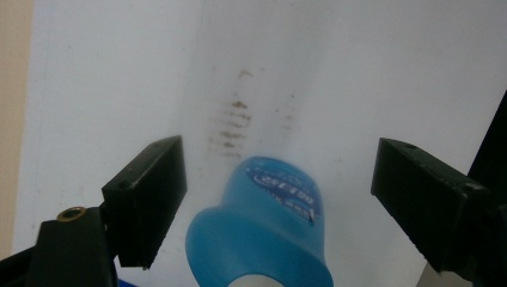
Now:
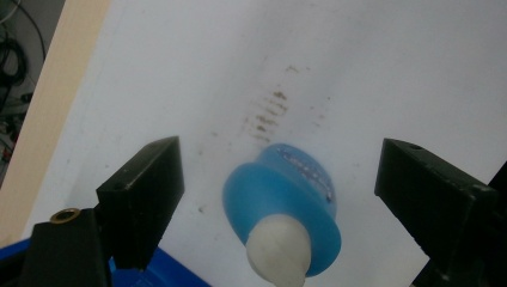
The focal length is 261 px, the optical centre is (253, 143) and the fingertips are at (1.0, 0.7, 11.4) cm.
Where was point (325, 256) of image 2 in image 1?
out of view
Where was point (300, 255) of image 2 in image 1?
out of view
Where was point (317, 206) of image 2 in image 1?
[295, 247]
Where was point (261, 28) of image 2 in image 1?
[201, 35]
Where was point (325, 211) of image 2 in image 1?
[307, 250]
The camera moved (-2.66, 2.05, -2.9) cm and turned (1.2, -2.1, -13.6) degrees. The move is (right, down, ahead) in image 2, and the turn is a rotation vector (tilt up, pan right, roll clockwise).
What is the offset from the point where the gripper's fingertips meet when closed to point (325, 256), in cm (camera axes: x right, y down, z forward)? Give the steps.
In image 1: out of view, so can't triangulate
Depth by eye ≈ 15.1 cm
Right of the camera = (x − centre x) × depth / focal length = (325 − 253) × 15.1 / 261 = 4.2 cm
Down from the camera = (y − centre y) × depth / focal length = (256 − 143) × 15.1 / 261 = 6.5 cm
From the fingertips = (right, down, depth) − fingertips = (4.2, 6.5, 15.1) − (1.0, 0.7, 11.4) = (3.2, 5.8, 3.7) cm
Between the fingers? no
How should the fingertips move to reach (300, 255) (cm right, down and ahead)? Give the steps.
In image 1: out of view, so can't triangulate
Depth by eye ≈ 12.2 cm
Right of the camera = (x − centre x) × depth / focal length = (300 − 253) × 12.2 / 261 = 2.2 cm
Down from the camera = (y − centre y) × depth / focal length = (255 − 143) × 12.2 / 261 = 5.2 cm
From the fingertips = (right, down, depth) − fingertips = (2.2, 5.2, 12.2) − (1.0, 0.7, 11.4) = (1.2, 4.5, 0.8) cm
Between the fingers? no
